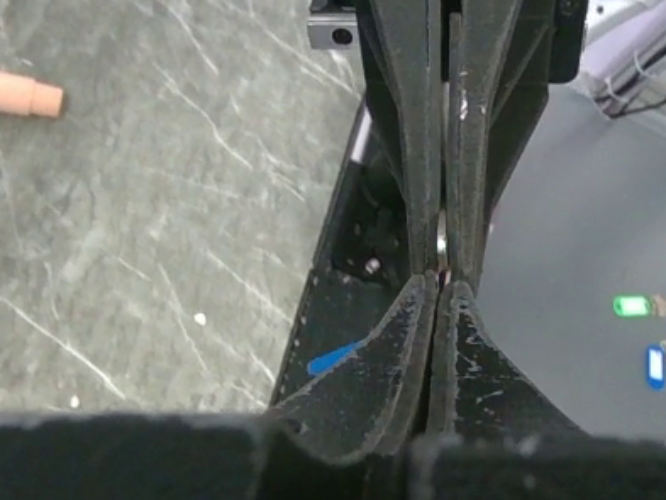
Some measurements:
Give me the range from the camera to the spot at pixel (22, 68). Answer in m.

around 0.661 m

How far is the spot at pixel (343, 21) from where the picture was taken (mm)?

around 206 mm

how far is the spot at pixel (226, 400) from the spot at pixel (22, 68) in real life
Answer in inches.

around 12.9 in

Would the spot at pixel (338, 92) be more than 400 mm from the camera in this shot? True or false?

true

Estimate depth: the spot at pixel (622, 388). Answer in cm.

around 72.1 cm

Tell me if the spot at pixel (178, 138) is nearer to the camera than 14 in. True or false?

false

